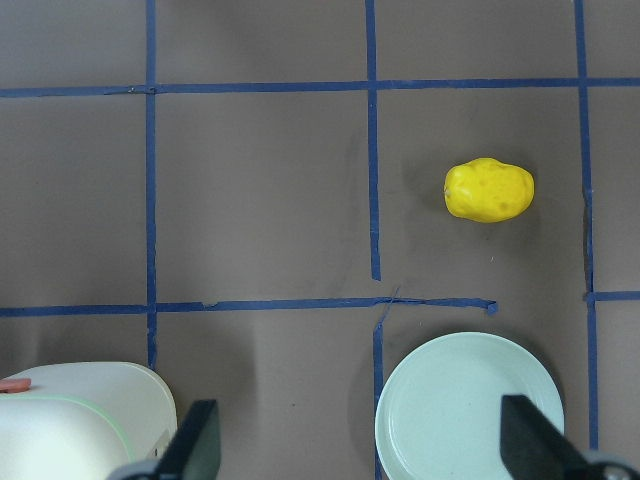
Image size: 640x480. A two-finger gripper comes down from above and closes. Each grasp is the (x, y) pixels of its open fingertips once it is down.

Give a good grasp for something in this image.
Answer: [[474, 231], [496, 153]]

